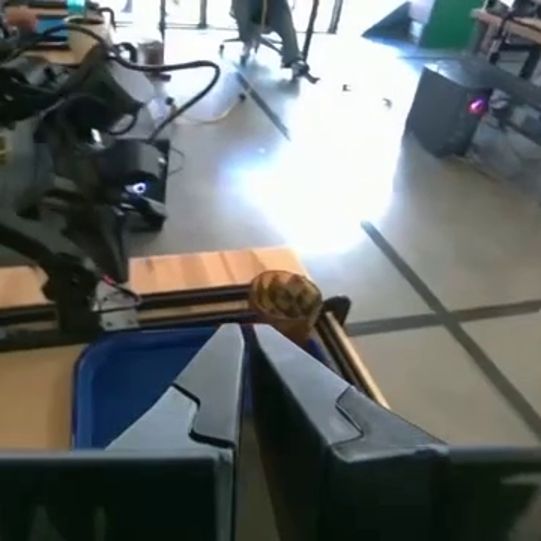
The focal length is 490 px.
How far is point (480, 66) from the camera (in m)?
3.669
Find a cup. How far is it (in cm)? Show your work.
Location: (283, 293)
Endpoints: (253, 282), (316, 320)
Span in pixels = √((316 - 253)² + (320 - 282)²) = 74 px
True span ≈ 12.0 cm
Depth = focal length × true span / span in pixels = 490 × 12.0 / 74 = 79.5 cm
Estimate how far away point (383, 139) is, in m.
3.797
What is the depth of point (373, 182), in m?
3.195
